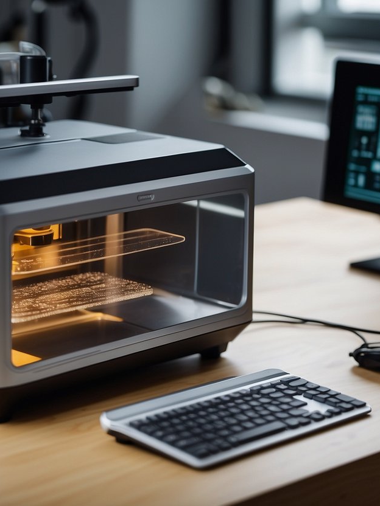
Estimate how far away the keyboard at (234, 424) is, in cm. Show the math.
Edge pixels: (100, 421), (369, 407)
True size ≈ 30.1 cm
Size in the image = √((369 − 100)² + (421 − 407)²) = 269 px
Focal length ≈ 900 px
Distance from the camera = focal length × true size / size in the image = 900 × 30.1 / 269 = 100.7 cm
